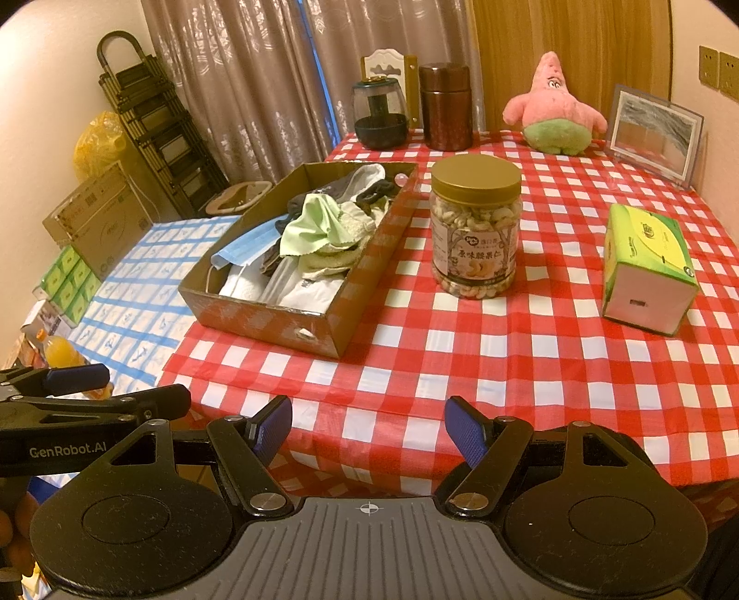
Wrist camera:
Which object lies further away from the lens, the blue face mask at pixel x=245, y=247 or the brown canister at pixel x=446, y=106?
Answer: I think the brown canister.
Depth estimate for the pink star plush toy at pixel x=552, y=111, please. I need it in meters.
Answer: Maybe 0.527 meters.
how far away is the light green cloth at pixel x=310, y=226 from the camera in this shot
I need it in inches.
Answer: 14.8 inches, roughly.
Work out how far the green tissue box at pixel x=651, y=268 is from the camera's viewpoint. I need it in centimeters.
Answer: Estimated at 24.1 centimeters.
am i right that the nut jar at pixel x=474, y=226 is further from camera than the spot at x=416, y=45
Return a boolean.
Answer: false
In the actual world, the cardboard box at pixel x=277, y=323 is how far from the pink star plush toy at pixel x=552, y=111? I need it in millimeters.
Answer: I get 648 millimeters.
